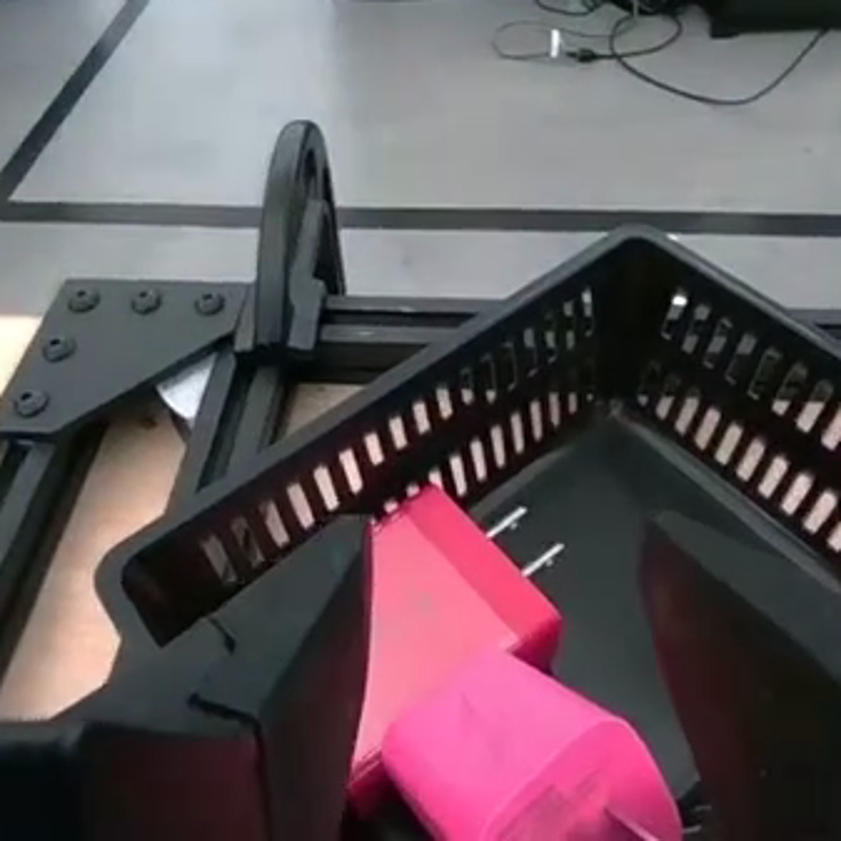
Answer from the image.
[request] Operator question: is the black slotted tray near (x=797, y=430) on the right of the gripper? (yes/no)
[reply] yes
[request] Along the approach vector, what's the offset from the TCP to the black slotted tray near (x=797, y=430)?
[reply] 8 centimeters or so.
